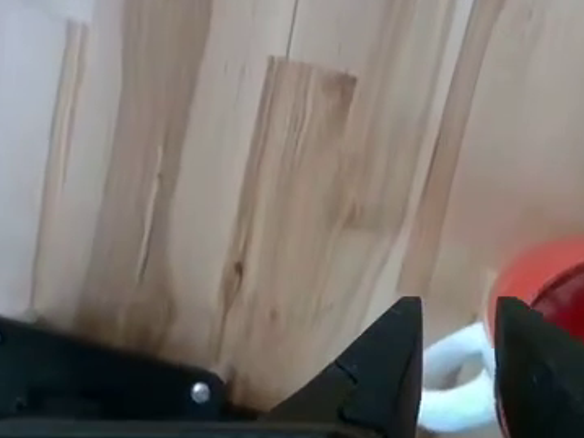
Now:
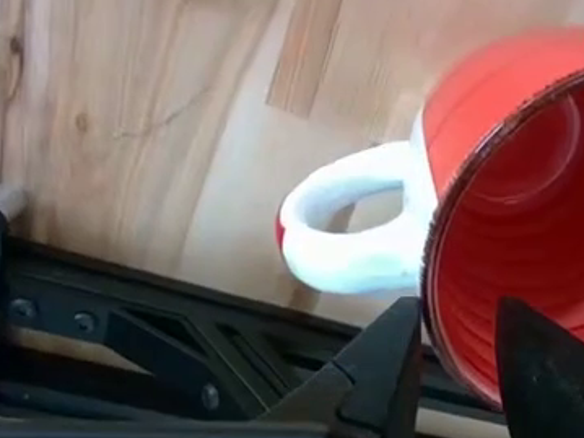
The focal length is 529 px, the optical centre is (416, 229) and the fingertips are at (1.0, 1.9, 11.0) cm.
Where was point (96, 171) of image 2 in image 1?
[279, 348]
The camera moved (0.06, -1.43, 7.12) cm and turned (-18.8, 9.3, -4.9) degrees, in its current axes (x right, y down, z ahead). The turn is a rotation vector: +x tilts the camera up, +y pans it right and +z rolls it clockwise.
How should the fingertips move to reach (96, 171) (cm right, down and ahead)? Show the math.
Match in image 1: (279, 348)
Lens distortion: small
Without the rotation = (279, 348) rotated by (18.8, -9.3, 4.9) degrees = (182, 157)
Shift in x = 182 − 96 = 86 px
Pixels from centre = 182 − 416 = -234 px
Depth = (focal length × move right − pixels from centre × move ahead) / shift = (529 × 0.06 − (-234) × 7.12) / 86 = (31.74 − (-1666.08)) / 86 = 1697.82 / 86 = 19.7 cm
Right of the camera = (x − centre x) × depth / focal length = (96 − 416) × 19.7 / 529 = -11.9 cm
Down from the camera = (y − centre y) × depth / focal length = (171 − 229) × 19.7 / 529 = -2.2 cm
Offset = (right, down, depth) − fingertips = (-11.9, -2.2, 19.7) − (1.0, 1.9, 11.0) = (-12.9, -4.1, 8.7) cm
If I closed now, would that point be between the fingertips? no
